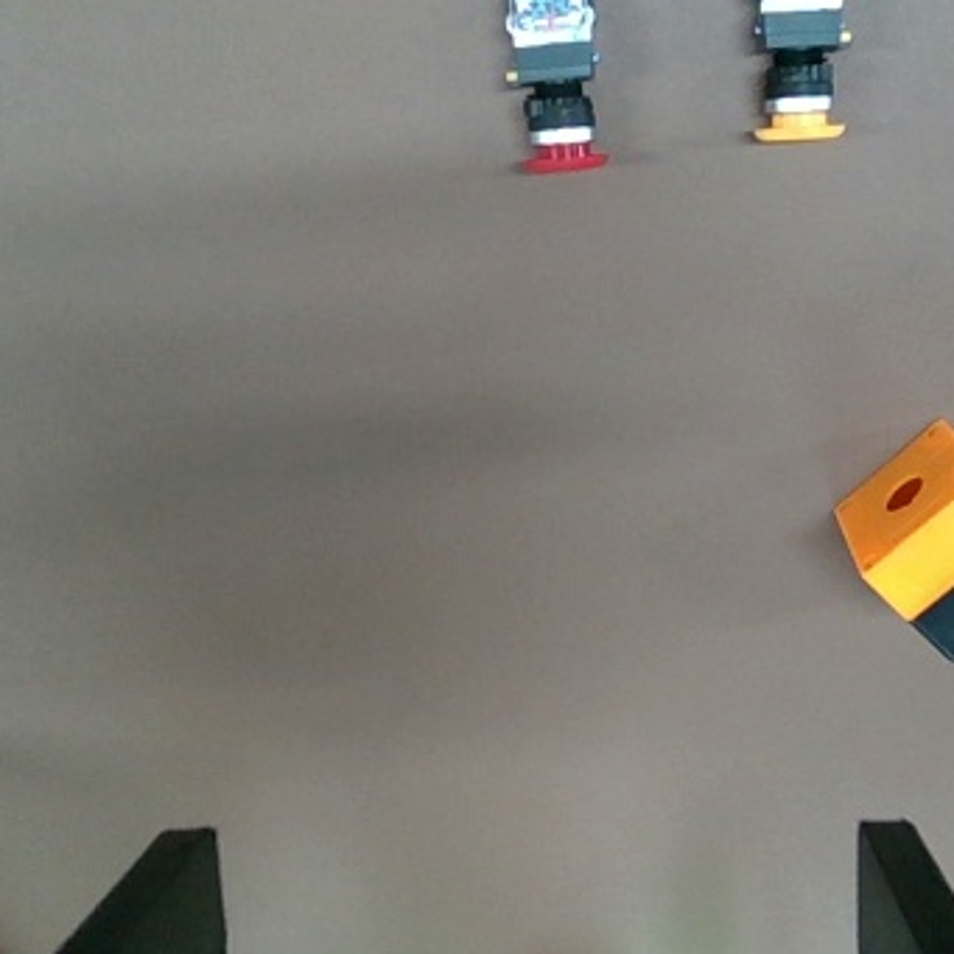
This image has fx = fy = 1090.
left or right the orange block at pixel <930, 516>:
right
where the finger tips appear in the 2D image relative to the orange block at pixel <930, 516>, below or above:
below
